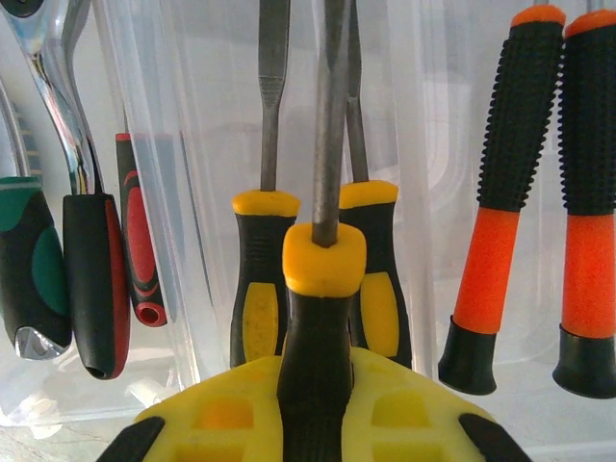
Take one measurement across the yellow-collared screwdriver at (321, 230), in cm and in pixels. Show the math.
Actual size ~ 1.4 cm
Opposite edges: (289, 229), (360, 232)
Size in pixels = sqrt((360 - 289)**2 + (232 - 229)**2) = 71 px
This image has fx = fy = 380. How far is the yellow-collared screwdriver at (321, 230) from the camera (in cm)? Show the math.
Distance = focal length * actual size / size in pixels = 380 * 1.4 / 71 = 7.5 cm
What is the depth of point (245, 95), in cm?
20.1
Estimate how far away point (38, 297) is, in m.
0.130
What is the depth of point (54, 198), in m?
0.208
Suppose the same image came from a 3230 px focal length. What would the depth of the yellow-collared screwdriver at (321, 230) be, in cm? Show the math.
Distance = focal length * actual size / size in pixels = 3230 * 1.4 / 71 = 63.7 cm
